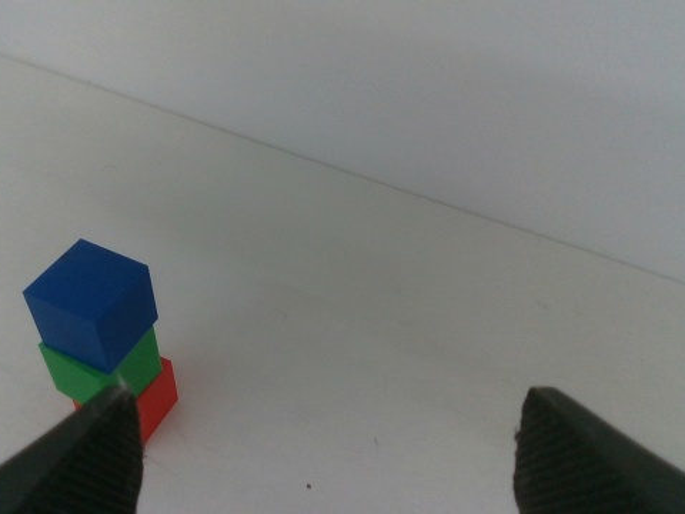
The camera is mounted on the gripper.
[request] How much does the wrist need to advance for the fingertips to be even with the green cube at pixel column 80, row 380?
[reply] 26.4 centimeters
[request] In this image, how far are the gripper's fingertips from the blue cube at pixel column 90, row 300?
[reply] 28.7 centimeters
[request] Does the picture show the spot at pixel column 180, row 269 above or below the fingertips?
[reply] above
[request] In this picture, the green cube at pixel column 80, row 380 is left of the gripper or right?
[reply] left
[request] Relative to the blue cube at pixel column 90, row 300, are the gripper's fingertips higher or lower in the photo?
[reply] lower
